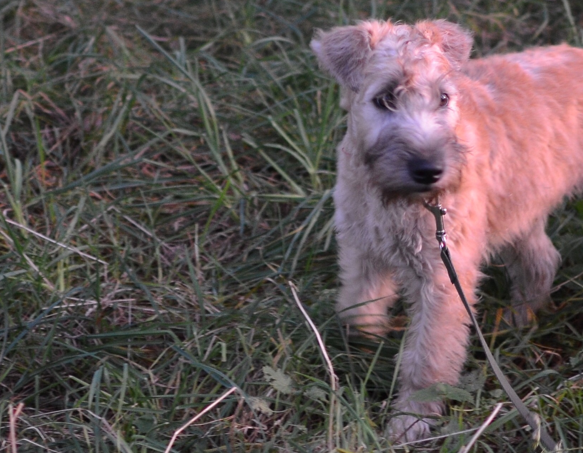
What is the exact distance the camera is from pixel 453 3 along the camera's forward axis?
17.8 feet

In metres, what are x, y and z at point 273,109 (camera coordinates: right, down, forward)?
(-0.11, -0.66, 4.62)

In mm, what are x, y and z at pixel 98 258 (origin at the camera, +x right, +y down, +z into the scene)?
(-903, 150, 3874)

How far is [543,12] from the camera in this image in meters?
5.42

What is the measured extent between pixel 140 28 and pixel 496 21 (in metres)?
2.28

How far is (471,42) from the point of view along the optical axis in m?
3.41

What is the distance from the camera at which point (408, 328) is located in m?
3.43

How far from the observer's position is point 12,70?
4692 mm

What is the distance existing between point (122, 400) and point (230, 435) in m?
0.42

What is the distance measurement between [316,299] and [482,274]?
78 cm

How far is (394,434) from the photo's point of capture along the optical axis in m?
3.19

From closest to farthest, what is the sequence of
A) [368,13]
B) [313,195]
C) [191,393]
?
[191,393]
[313,195]
[368,13]

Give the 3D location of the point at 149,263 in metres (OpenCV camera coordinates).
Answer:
(-0.69, 0.18, 3.99)

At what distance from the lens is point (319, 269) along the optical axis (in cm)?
398

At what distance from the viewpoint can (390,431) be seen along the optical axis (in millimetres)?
3191

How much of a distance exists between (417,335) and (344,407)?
498mm

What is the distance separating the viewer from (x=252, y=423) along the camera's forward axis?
3.19 meters

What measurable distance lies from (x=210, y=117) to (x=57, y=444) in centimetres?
206

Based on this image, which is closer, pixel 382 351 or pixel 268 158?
pixel 382 351

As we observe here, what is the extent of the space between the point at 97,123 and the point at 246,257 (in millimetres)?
1284

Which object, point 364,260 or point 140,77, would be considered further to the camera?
point 140,77

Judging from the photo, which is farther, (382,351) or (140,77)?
(140,77)

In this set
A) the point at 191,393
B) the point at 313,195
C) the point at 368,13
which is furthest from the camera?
the point at 368,13
